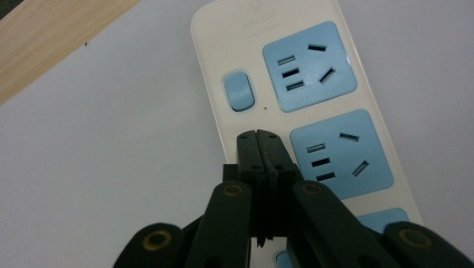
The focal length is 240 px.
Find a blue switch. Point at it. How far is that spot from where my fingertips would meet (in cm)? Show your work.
Where the fingertips would meet: at (259, 148), depth ≈ 11.2 cm
Blue switch: at (238, 91), depth ≈ 11.4 cm
Ahead = object depth − fingertip depth = 11.4 − 11.2 = 0.2 cm
Right of the fingertips ≈ -0.9 cm
Down from the fingertips ≈ -2.7 cm
Straight-line distance = √(ahead² + right² + down²) = √(0.2² + (-0.9)² + (-2.7)²) = 2.9 cm
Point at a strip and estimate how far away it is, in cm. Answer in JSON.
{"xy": [291, 95], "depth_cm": 10.9}
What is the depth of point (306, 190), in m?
0.070
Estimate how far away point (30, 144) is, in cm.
18.0
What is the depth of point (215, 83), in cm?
11.9
